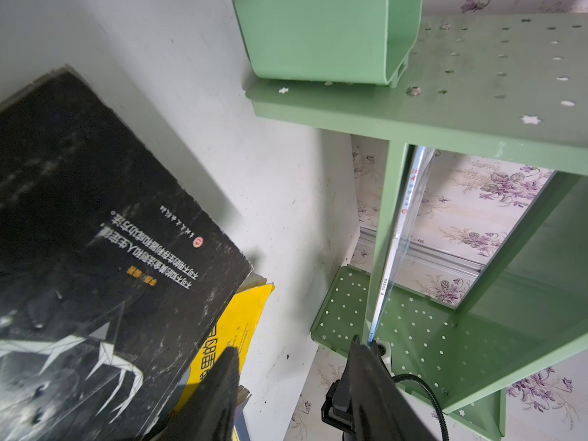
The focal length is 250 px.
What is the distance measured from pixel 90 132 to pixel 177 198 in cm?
4.2

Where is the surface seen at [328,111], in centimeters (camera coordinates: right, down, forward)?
(2.2, -6.6, 15.9)

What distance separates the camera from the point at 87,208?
9.7 cm

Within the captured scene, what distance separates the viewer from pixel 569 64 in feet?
0.498

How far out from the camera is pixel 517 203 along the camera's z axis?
0.483m

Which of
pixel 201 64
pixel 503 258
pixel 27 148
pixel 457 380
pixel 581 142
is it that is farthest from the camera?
pixel 457 380

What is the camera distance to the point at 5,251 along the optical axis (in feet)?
0.271

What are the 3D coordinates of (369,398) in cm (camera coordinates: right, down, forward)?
(2.4, 5.2, 7.7)

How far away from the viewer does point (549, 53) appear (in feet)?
0.542

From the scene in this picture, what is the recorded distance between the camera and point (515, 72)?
15.5cm

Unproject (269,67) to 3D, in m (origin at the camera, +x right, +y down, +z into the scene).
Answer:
(-0.017, -0.102, 0.174)

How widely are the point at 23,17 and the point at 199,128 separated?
0.085 metres

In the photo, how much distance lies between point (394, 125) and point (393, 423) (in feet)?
0.434

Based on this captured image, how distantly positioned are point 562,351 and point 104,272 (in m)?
0.320

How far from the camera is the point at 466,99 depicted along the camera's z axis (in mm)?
143

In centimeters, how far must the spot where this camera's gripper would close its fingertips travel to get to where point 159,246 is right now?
8.4

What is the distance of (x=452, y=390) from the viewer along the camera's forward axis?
1.415 feet

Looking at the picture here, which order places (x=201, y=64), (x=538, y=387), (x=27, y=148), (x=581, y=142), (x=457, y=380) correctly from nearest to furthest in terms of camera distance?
(x=27, y=148), (x=581, y=142), (x=201, y=64), (x=457, y=380), (x=538, y=387)

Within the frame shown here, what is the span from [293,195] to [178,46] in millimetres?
193

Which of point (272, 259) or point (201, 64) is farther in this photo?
point (272, 259)

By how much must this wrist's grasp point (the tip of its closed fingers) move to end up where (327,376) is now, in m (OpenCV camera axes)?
(0.095, 0.371, 0.623)

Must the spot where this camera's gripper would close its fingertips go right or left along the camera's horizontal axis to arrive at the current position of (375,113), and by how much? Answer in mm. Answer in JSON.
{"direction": "right", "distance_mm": 48}

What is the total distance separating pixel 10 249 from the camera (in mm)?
83

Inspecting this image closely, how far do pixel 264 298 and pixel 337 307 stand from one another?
0.371 metres

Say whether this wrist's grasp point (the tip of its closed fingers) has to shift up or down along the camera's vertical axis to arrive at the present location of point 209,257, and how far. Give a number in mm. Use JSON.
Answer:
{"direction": "up", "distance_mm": 28}

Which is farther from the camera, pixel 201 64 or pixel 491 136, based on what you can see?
pixel 201 64

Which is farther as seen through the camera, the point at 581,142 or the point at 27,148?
the point at 581,142
